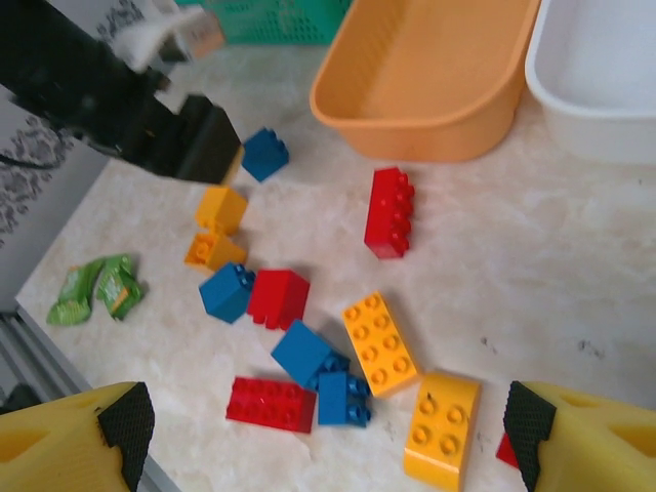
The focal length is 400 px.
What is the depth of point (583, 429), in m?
0.068
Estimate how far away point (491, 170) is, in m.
0.300
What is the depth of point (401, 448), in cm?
24.6
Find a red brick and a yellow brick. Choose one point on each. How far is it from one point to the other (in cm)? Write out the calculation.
Red brick: at (390, 212), depth ≈ 28.9 cm
Yellow brick: at (379, 343), depth ≈ 26.3 cm
Gap in the image plane ≈ 8.8 cm
Depth gap = 28.9 - 26.3 = 2.6 cm
Straight-line distance = sqrt(gap in the image plane^2 + depth gap^2) = sqrt(8.8^2 + 2.6^2) = 9.2 cm
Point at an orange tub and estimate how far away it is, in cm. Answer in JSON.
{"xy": [431, 72], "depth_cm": 37.0}
